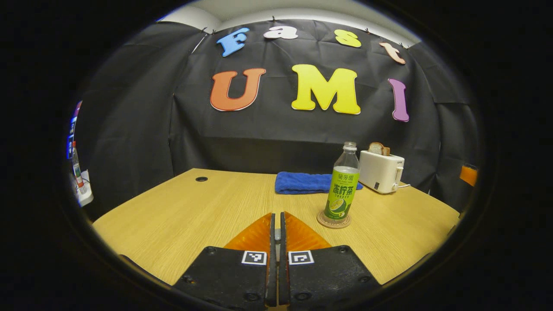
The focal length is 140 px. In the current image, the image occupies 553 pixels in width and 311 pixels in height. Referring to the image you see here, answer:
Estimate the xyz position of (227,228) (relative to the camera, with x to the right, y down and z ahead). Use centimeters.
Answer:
(-10.7, 17.5, 25.1)

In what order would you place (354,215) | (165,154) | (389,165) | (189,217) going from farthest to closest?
(165,154) → (389,165) → (354,215) → (189,217)

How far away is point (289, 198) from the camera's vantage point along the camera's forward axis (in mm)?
423

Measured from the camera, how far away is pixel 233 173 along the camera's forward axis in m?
0.644

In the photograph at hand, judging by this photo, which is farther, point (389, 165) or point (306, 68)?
point (306, 68)

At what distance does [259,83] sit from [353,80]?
1.653 ft

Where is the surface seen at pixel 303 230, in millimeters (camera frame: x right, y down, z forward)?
(23, 72, 104)

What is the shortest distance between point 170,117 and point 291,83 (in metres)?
0.743

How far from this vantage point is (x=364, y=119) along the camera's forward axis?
0.566 metres

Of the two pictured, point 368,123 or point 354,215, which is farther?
point 368,123

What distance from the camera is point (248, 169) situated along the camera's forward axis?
0.674m

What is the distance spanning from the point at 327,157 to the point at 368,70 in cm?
67.1

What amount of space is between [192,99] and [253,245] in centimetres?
86.5

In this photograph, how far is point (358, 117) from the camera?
22.45 inches

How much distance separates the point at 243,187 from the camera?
489 mm

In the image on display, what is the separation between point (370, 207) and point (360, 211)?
0.052m

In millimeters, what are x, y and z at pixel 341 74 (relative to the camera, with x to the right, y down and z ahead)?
(350, -512, 548)

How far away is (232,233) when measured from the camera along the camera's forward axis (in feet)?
0.778

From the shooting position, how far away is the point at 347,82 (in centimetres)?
55.0

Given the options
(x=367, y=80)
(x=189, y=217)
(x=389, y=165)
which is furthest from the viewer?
(x=367, y=80)

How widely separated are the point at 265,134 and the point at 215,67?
62.7 cm

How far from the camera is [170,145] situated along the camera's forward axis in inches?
25.68
